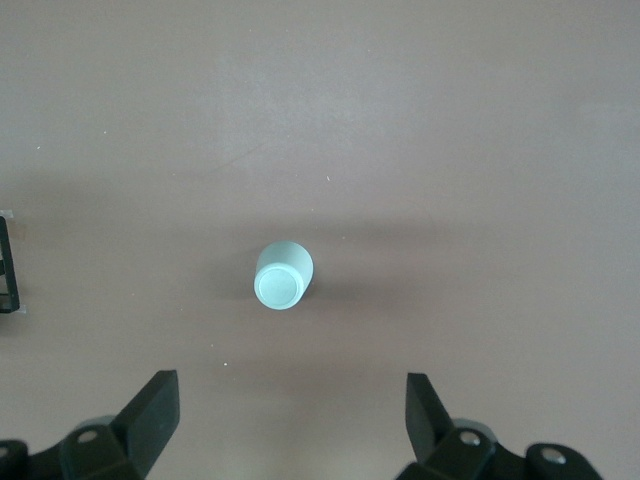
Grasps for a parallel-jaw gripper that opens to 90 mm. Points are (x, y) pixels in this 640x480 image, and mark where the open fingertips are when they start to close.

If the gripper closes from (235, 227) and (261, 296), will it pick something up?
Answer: No

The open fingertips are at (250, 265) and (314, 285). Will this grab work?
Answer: Yes

